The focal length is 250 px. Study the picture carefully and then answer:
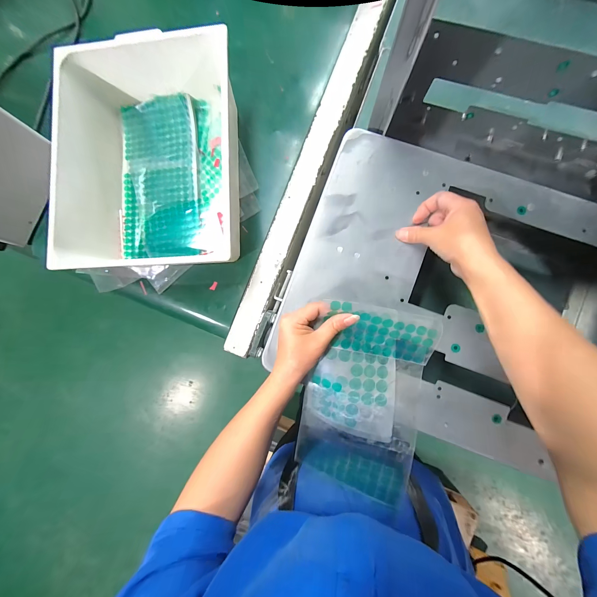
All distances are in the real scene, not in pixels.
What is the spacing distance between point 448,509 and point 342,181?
52.0cm

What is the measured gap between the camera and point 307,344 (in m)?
0.269

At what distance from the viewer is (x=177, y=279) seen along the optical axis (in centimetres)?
48.0

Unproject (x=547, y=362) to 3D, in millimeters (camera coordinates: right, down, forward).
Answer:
(206, 53, 208)

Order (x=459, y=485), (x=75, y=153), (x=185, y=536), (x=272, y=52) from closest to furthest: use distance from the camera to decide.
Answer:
(x=185, y=536) < (x=75, y=153) < (x=272, y=52) < (x=459, y=485)

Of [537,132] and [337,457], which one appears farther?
[537,132]

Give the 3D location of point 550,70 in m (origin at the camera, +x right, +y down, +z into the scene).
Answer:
(0.326, -0.294, 0.326)

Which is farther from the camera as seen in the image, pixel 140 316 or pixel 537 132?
pixel 140 316

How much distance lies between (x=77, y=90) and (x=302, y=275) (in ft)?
1.614

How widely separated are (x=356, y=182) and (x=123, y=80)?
46.2cm

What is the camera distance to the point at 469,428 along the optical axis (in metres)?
0.317

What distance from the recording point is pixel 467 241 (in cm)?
25.5

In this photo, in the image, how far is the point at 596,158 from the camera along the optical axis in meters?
0.427

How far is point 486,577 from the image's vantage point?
38.67 inches

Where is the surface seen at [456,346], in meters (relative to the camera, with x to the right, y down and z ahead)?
(0.201, 0.061, 0.321)

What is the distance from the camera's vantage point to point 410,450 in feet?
0.964

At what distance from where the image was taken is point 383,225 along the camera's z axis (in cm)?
33.3

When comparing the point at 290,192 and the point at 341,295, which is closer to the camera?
the point at 341,295

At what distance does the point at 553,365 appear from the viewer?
20.6 centimetres

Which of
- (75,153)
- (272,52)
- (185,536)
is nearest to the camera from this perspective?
(185,536)

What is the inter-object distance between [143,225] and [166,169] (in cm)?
11.4

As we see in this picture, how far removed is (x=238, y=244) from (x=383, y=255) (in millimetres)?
263

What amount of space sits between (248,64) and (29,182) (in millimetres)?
468
